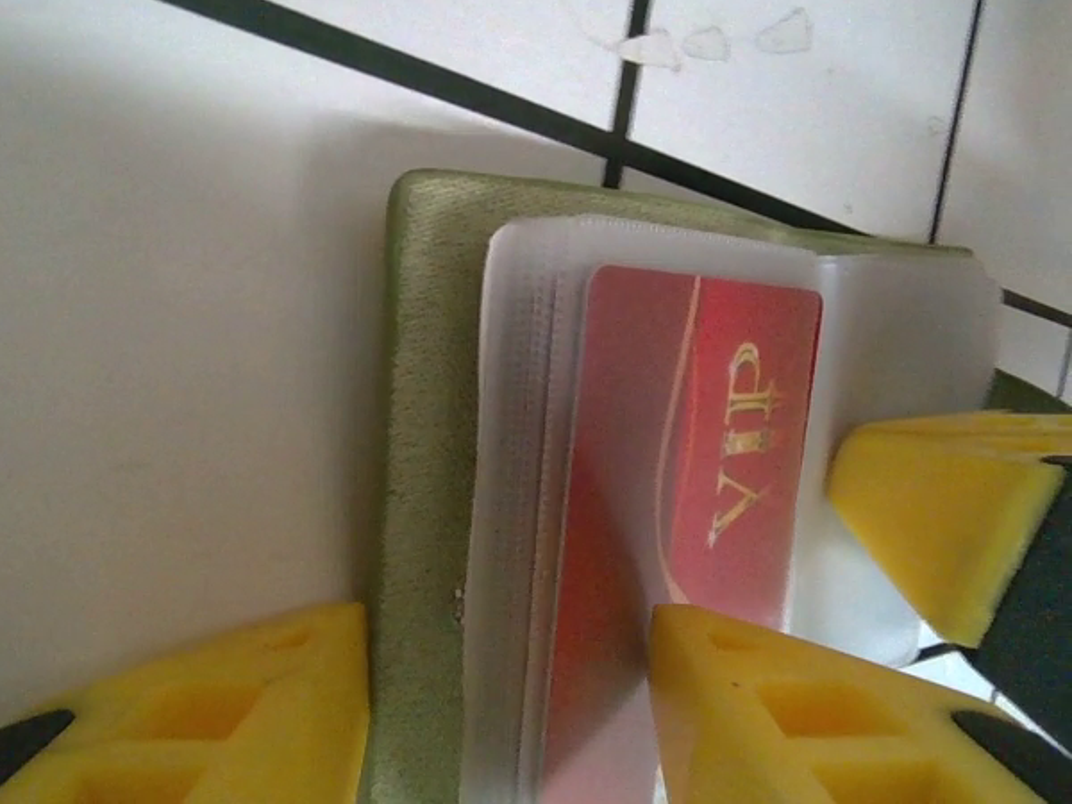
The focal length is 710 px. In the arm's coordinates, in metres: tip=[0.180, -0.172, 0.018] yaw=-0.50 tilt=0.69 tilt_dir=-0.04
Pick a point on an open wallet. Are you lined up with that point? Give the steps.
Open wallet: pixel (420, 483)
Spot straight below the gripper: (507, 636)
Error right in the picture ≈ -0.011 m
Error up in the picture ≈ 0.022 m
Picture right, in the arm's axes = (cos(yaw), sin(yaw)) = (cos(-0.50), sin(-0.50)) = (0.878, -0.479)
Picture up, in the arm's axes = (-sin(yaw), cos(yaw)) = (0.479, 0.878)
Move = error right × picture right + error up × picture up = -0.011 × (0.878, -0.479) + 0.022 × (0.479, 0.878) = (0.001, 0.025) m
Goal = tip + move = (0.180, -0.172) + (0.001, 0.025) = (0.181, -0.147) m
Distance to move = √(0.001² + 0.025²) = 0.025 m
Lined up (within 0.02 m)? 0.025 ≥ 0.02, so no
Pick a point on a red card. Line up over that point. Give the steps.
Red card: pixel (679, 431)
Spot straight below the gripper: (507, 636)
Error right in the picture ≈ 0.022 m
Error up in the picture ≈ 0.027 m
Picture right, in the arm's axes = (cos(yaw), sin(yaw)) = (cos(-0.50), sin(-0.50)) = (0.878, -0.479)
Picture up, in the arm's axes = (-sin(yaw), cos(yaw)) = (0.479, 0.878)
Move = error right × picture right + error up × picture up = 0.022 × (0.878, -0.479) + 0.027 × (0.479, 0.878) = (0.032, 0.013) m
Goal = tip + move = (0.180, -0.172) + (0.032, 0.013) = (0.212, -0.159) m
Distance to move = √(0.032² + 0.013²) = 0.035 m
Lined up before the move (within 0.02 m)? 0.035 ≥ 0.02, so no
